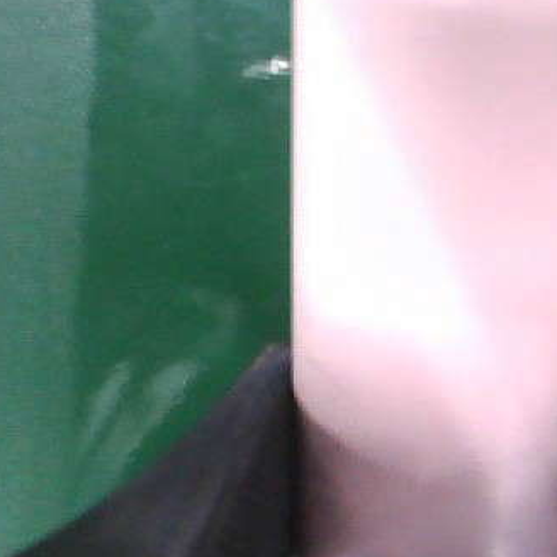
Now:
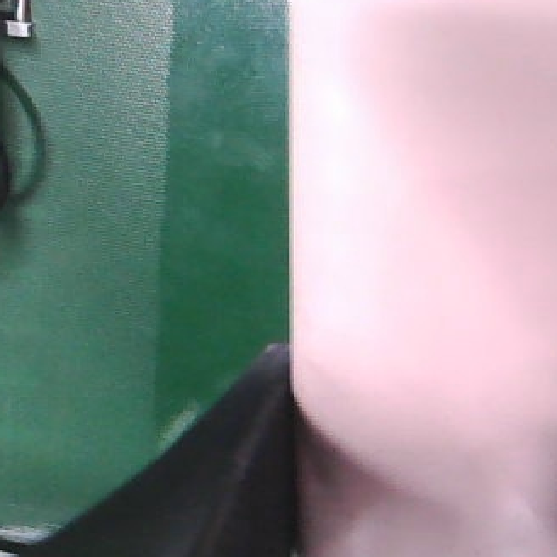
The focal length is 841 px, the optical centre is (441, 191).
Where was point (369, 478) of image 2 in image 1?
on the gripper
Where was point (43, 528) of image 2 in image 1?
out of view
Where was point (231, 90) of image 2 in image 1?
[176, 333]
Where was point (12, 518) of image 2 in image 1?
out of view
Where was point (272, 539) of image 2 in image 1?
on the gripper
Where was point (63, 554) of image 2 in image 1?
on the gripper
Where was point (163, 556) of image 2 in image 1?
on the gripper
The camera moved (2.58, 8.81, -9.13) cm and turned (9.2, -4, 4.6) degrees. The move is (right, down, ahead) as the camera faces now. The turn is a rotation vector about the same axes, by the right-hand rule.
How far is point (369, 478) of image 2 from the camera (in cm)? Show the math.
Same point in image 1: it moves with the camera, so can't triangulate
Depth by eye ~ 8.2 cm
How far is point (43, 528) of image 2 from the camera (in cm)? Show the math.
Same point in image 1: out of view, so can't triangulate
Depth by eye ~ 29.2 cm
